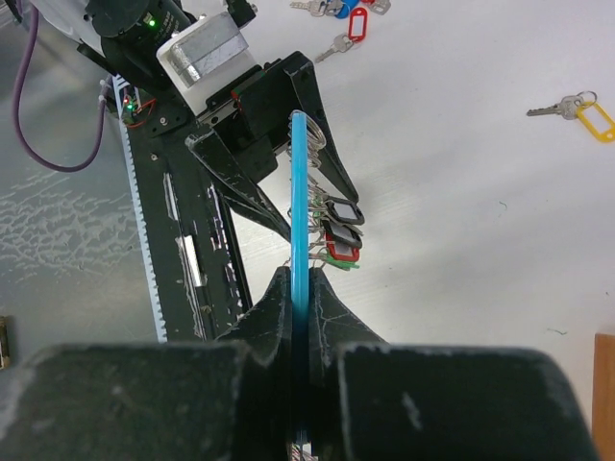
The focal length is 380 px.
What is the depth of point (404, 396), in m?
0.032
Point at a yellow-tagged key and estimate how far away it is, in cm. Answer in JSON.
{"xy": [590, 112], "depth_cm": 38.5}
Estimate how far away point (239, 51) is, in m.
0.222
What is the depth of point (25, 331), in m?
0.554
